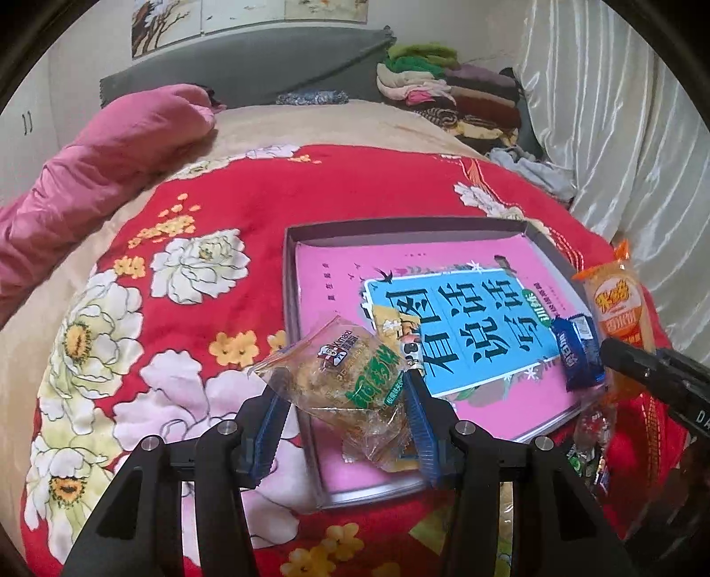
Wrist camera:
Prompt: Could you estimate how much farther point (553, 222) is from the camera than point (136, 375)? Reply in plain English.
Response: 19.7 centimeters more distance.

Prompt: Compared with point (576, 368), is point (336, 523) closer to the camera? Yes or no?
Response: Yes.

Prompt: Looking at this photo, what's the depth of point (366, 290)? Reply in plain English.
Response: That's 23.3 centimeters.

Prompt: Check: point (375, 386) nearer than 5 centimeters to camera? Yes or no?
Response: No.

Prompt: Give me the direct distance from point (234, 319) to point (553, 222). Reply in plain English.
Response: Roughly 48.7 centimeters in a straight line.

